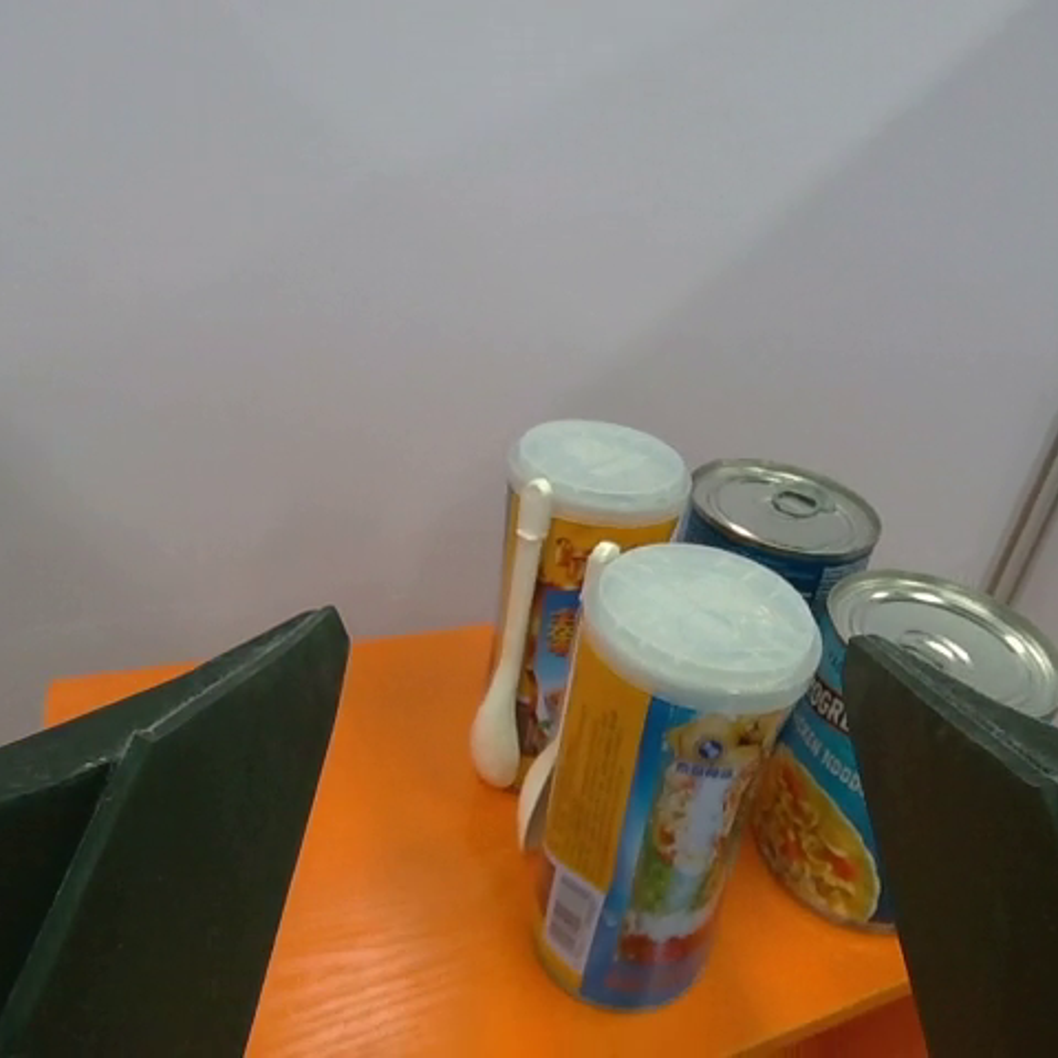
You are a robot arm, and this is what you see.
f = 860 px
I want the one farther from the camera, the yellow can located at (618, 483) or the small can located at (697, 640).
It's the yellow can.
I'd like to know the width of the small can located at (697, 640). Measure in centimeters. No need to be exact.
6 centimeters, roughly.
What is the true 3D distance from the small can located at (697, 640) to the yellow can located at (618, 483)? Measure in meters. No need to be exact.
0.09 meters
